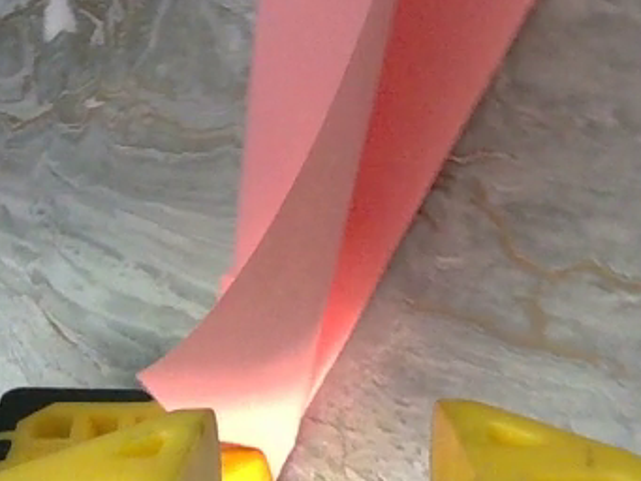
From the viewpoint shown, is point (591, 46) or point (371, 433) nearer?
point (591, 46)

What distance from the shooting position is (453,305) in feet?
0.516

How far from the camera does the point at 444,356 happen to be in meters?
0.161

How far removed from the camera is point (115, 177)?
236 mm

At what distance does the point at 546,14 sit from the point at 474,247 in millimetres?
48

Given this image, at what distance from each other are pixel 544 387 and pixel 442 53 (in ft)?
0.228

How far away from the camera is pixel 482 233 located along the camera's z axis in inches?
5.91

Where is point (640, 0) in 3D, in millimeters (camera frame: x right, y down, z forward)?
(55, -41, 122)

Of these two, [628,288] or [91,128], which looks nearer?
[628,288]

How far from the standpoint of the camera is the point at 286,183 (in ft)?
0.602

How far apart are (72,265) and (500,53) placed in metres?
0.178

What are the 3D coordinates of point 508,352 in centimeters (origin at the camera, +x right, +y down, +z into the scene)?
(3.8, 2.2, 15.0)

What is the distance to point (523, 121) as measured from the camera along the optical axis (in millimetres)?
140

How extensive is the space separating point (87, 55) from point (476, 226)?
152mm

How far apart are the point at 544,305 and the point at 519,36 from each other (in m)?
0.052

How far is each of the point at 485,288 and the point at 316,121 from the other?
0.056 metres

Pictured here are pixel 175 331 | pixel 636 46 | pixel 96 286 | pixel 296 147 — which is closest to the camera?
pixel 636 46

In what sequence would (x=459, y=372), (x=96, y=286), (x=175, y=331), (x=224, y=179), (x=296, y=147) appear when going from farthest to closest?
(x=96, y=286), (x=175, y=331), (x=224, y=179), (x=296, y=147), (x=459, y=372)

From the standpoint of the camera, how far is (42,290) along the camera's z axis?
0.914ft

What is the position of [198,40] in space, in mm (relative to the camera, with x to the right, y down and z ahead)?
(-34, -56, 201)

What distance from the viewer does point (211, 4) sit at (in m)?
0.195

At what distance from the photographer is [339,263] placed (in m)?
0.174

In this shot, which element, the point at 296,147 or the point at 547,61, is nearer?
the point at 547,61
